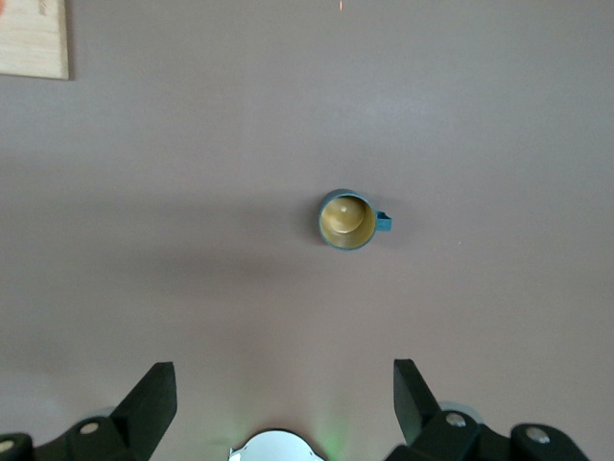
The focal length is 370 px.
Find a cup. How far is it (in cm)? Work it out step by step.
Position in the image: (350, 221)
Opposite edges: (331, 245), (367, 200)
Apparent size = √((367 − 331)² + (245 − 200)²) = 58 px
Physical size ≈ 9.0 cm
Depth = focal length × physical size / apparent size = 370 × 9.0 / 58 = 57.4 cm
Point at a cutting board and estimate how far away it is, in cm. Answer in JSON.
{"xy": [33, 24], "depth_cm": 55.4}
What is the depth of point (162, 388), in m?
0.14
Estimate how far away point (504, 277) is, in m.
0.62
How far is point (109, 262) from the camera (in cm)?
64.3
